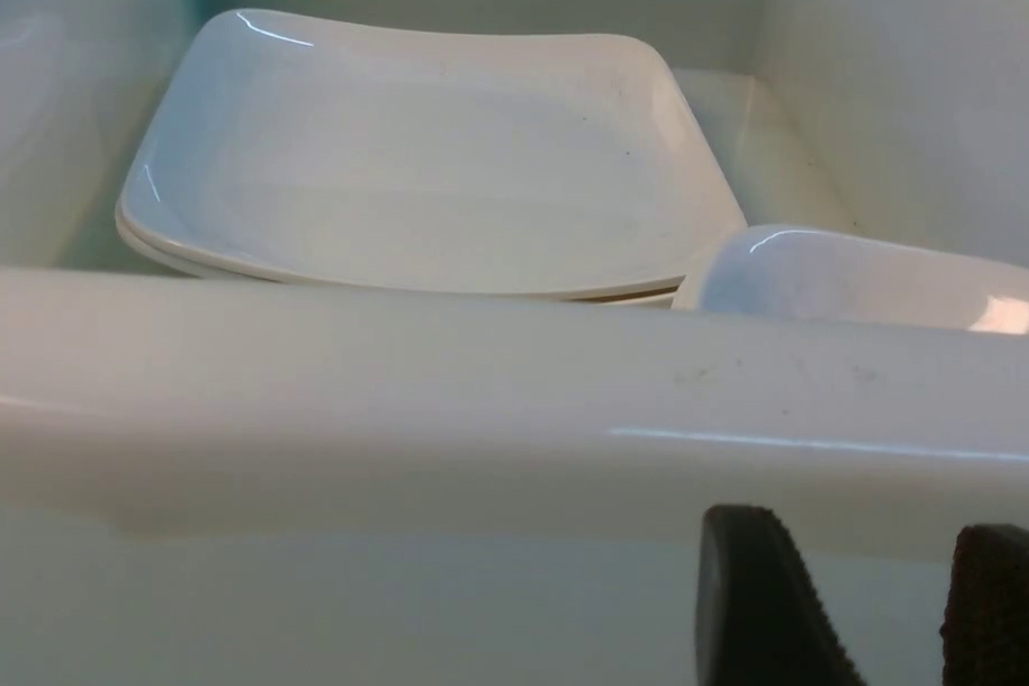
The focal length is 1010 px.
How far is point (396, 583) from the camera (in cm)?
15.2
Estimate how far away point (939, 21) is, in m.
0.396
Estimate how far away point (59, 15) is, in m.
0.389
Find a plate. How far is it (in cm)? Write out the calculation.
Position in the image: (371, 156)
Endpoints: (146, 137), (723, 178)
Size in the image = √((723 − 146)² + (178 − 137)²) = 578 px
Real size ≈ 22.5 cm
Depth = focal length × real size / size in the image = 1010 × 22.5 / 578 = 39.3 cm
